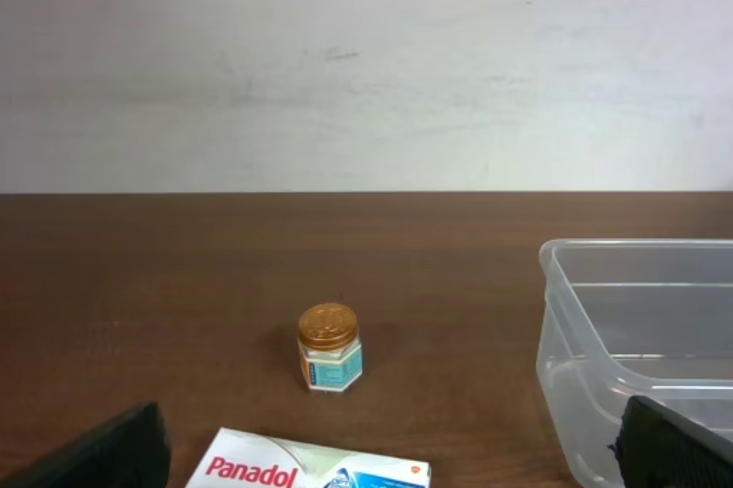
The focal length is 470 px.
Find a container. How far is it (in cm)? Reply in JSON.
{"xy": [704, 325], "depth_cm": 35.4}
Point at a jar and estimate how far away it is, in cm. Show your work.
Pixel: (328, 323)
Endpoints: (330, 303), (330, 391)
Size in the image = 391 − 303 = 88 px
Actual size ≈ 6.0 cm
Depth = focal length × actual size ÷ size in the image = 470 × 6.0 ÷ 88 = 32.0 cm
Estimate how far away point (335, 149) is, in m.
0.602
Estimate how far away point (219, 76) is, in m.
0.553
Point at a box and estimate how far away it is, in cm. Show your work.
Pixel: (263, 475)
Endpoints: (194, 472), (429, 472)
Size in the image = 429 − 194 = 235 px
Actual size ≈ 12.2 cm
Depth = focal length × actual size ÷ size in the image = 470 × 12.2 ÷ 235 = 24.4 cm
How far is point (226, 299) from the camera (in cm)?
41.7
